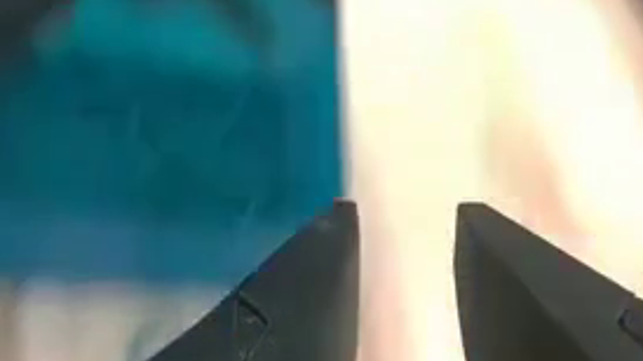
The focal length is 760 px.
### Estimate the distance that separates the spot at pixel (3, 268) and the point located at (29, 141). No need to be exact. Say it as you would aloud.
Six centimetres.

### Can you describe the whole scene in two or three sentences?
Two dark gripper fingers reach in from the bottom of the view, with a gap between them. Behind them, everything is badly out of focus: a teal-blue area fills much of the left, and a bright cream or white area with faint pinkish-brown patches fills the right. A paler strip lies below the blue area at the lower left.

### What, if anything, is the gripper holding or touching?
Nothing can be seen held between the gripper's fingers.

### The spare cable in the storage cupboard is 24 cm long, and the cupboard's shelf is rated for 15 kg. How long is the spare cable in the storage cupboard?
The spare cable is 24 cm long.

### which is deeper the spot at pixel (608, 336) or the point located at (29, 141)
The point located at (29, 141).

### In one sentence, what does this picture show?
It is a very blurry close-up view past two dark gripper fingers, with a teal-blue area on the left and a bright, pale area on the right.

